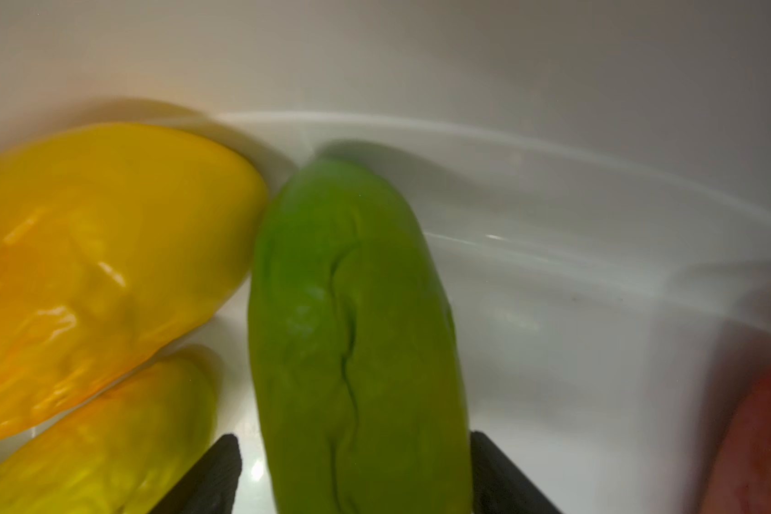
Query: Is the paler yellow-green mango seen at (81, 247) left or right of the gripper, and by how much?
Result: From here, 2.3 in left.
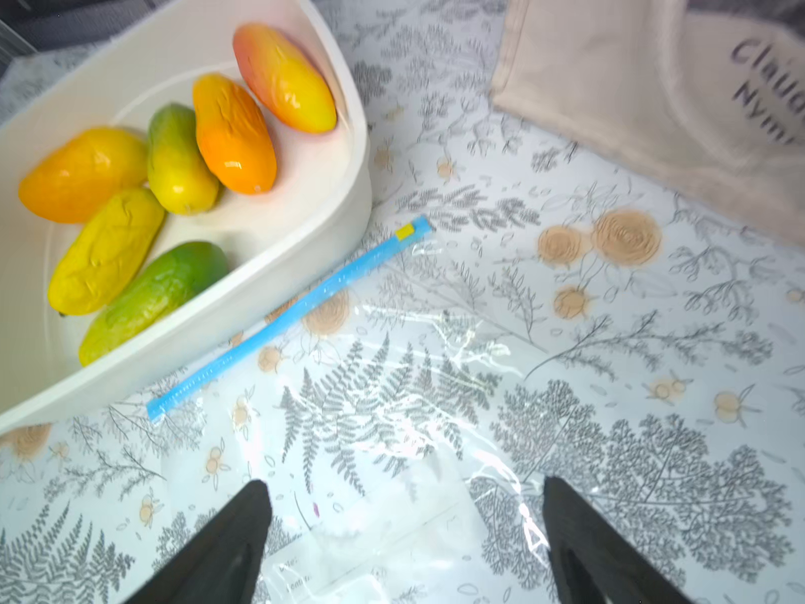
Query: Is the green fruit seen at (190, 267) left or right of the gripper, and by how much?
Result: From here, 6.5 in left.
